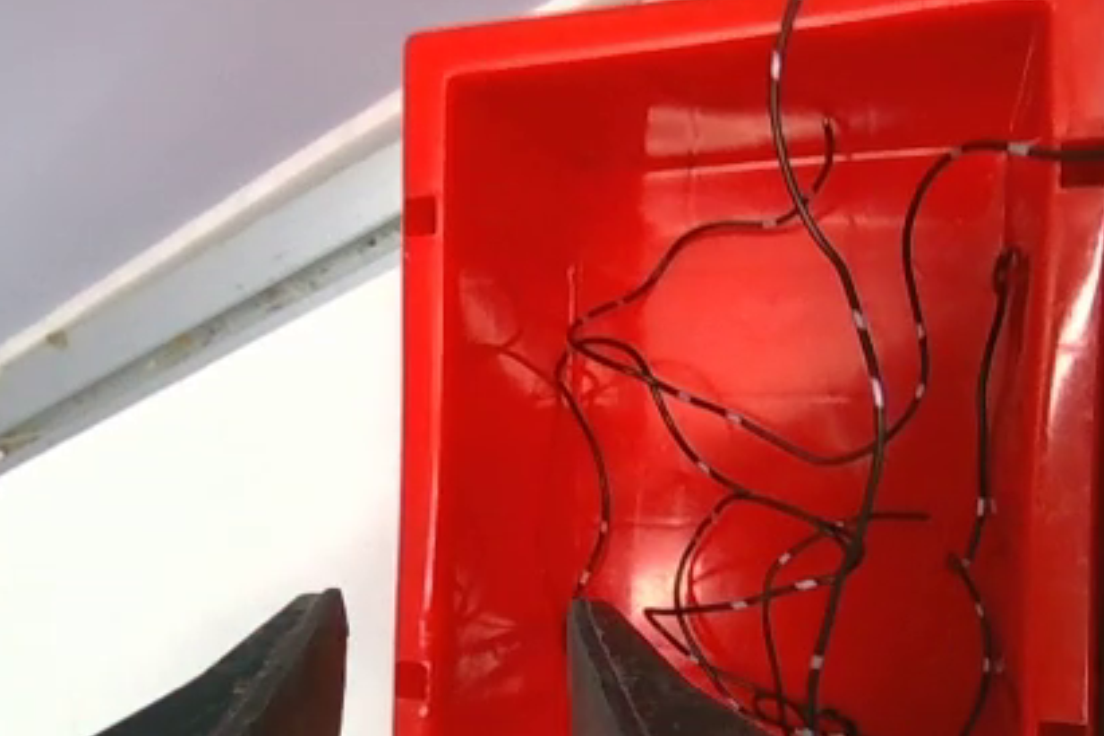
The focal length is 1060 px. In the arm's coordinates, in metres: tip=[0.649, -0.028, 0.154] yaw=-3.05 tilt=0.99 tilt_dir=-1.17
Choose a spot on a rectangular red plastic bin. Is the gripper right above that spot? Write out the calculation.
Rectangular red plastic bin: at (573, 141)
Spot straight below the gripper: (677, 578)
Offset right in the picture: about -0.008 m
Offset up in the picture: about 0.094 m
Picture right, in the arm's axes = (cos(yaw), sin(yaw)) = (cos(-3.05), sin(-3.05)) = (-0.996, -0.091)
Picture up, in the arm's axes = (-sin(yaw), cos(yaw)) = (0.091, -0.996)
Move = offset right * picture right + offset up * picture up = -0.008 * (-0.996, -0.091) + 0.094 * (0.091, -0.996) = (0.017, -0.093) m
Goal = tip + move = (0.649, -0.028) + (0.017, -0.093) = (0.666, -0.121) m
Distance to move = sqrt(0.017^2 + (-0.093)^2) = 0.095 m
Lined up (within 0.02 m)? 0.095 >= 0.02, so no
